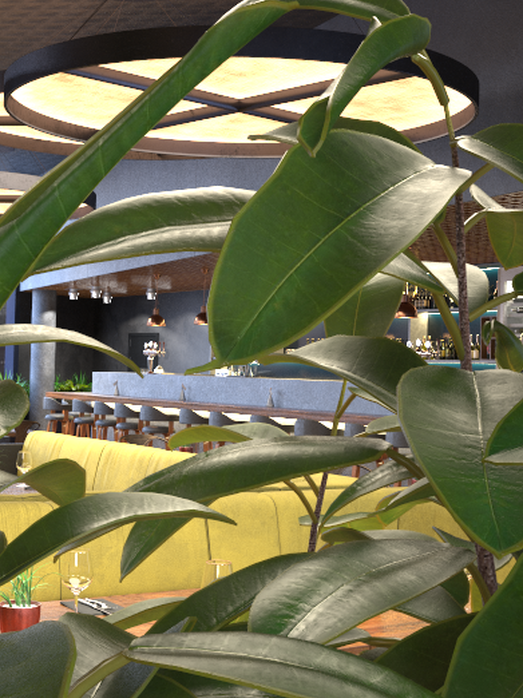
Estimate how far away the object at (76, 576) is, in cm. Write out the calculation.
Edge pixels: (68, 551), (79, 611)
Actual size ≈ 17.9 cm
Size in pixels = √((79 − 68)² + (611 − 551)²) = 61 px
Focal length ≈ 1190 px
Depth = focal length × actual size ÷ size in pixels = 1190 × 17.9 ÷ 61 = 349.2 cm
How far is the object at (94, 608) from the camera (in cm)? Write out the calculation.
Edge pixels: (60, 600), (118, 609)
Actual size ≈ 17.7 cm
Size in pixels = √((118 − 60)² + (609 − 600)²) = 59 px
Depth = focal length × actual size ÷ size in pixels = 1190 × 17.7 ÷ 59 = 357.0 cm
